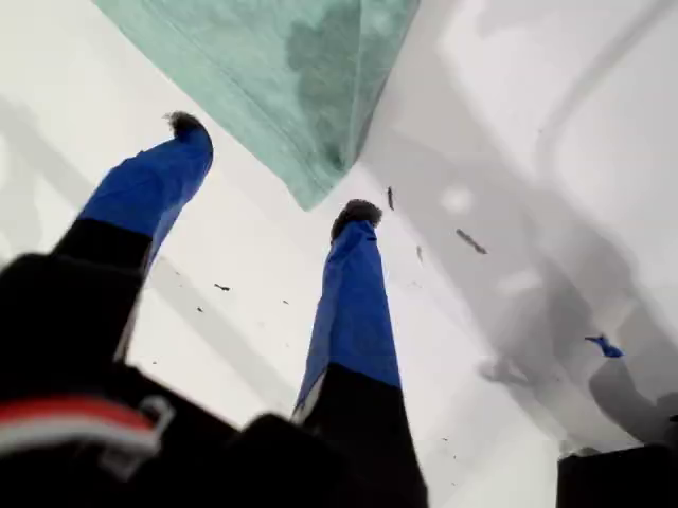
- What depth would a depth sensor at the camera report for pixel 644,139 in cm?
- The depth is 16.9 cm.
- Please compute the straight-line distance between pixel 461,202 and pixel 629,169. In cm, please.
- It's about 5.8 cm.
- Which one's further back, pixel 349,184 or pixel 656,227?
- Looks like pixel 349,184.
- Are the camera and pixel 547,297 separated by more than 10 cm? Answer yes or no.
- Yes.
